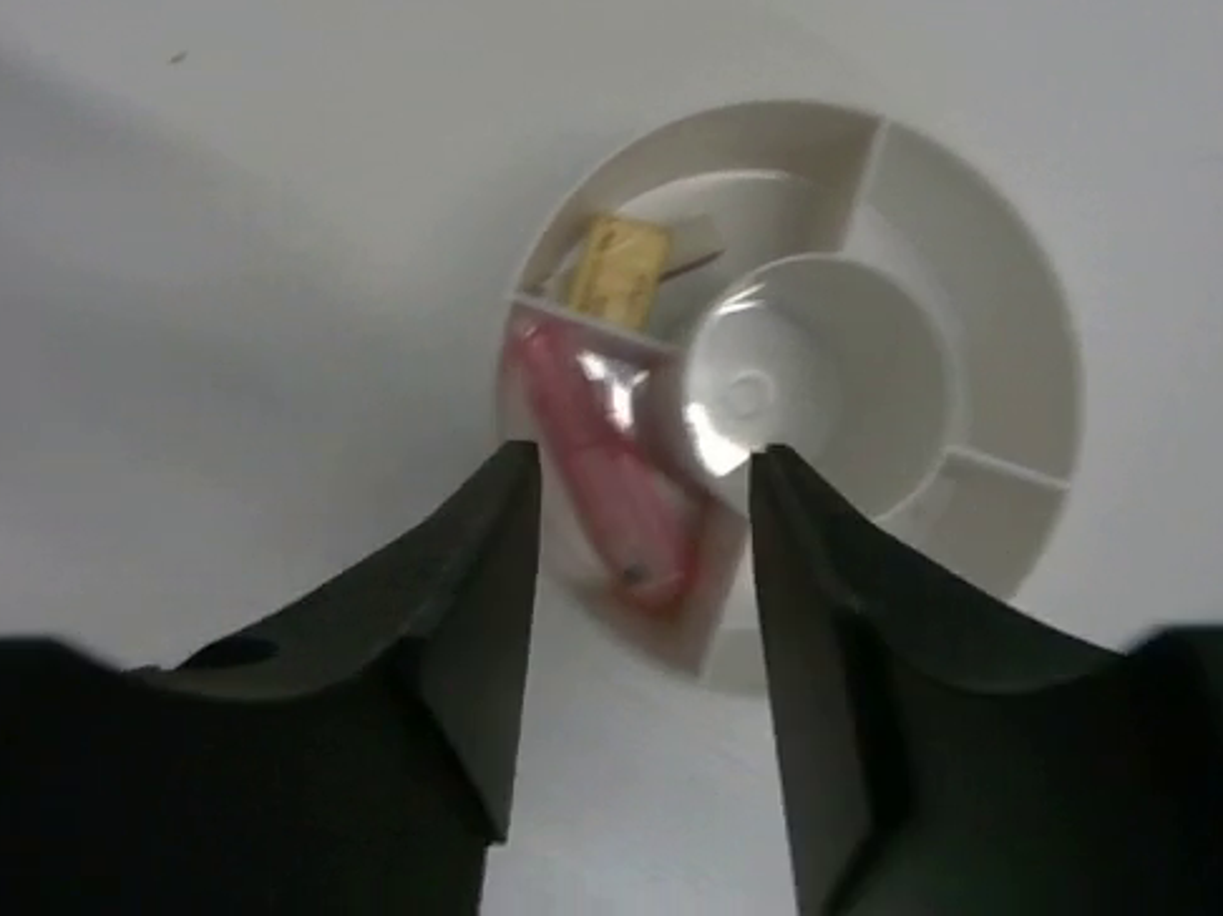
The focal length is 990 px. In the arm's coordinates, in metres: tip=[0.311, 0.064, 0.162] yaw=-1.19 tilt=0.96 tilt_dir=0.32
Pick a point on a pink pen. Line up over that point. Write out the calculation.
Pink pen: pixel (607, 466)
Where the gripper would land: (611, 452)
Error right in the image ≈ -0.001 m
Error up in the image ≈ -0.004 m
Image right, in the arm's axes = (cos(yaw), sin(yaw)) = (cos(-1.19), sin(-1.19)) = (0.372, -0.928)
Image up, in the arm's axes = (-sin(yaw), cos(yaw)) = (0.928, 0.372)
Move = error right * image right + error up * image up = -0.001 * (0.372, -0.928) + (-0.004) * (0.928, 0.372) = (-0.004, -0.001) m
Target = tip + move = (0.311, 0.064) + (-0.004, -0.001) = (0.307, 0.063) m
Distance to move = sqrt((-0.004)^2 + (-0.001)^2) = 0.004 m
Lined up to begin with (within 0.02 m)? 0.004 < 0.02, so yes
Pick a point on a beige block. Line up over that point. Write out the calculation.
Beige block: pixel (622, 265)
Where the gripper would land: (611, 452)
Error right in the image ≈ 0.003 m
Error up in the image ≈ 0.050 m
Image right, in the arm's axes = (cos(yaw), sin(yaw)) = (cos(-1.19), sin(-1.19)) = (0.372, -0.928)
Image up, in the arm's axes = (-sin(yaw), cos(yaw)) = (0.928, 0.372)
Move = error right * image right + error up * image up = 0.003 * (0.372, -0.928) + 0.050 * (0.928, 0.372) = (0.048, 0.016) m
Target = tip + move = (0.311, 0.064) + (0.048, 0.016) = (0.359, 0.080) m
Distance to move = sqrt(0.048^2 + 0.016^2) = 0.051 m
Lined up to begin with (within 0.02 m)? 0.051 >= 0.02, so no
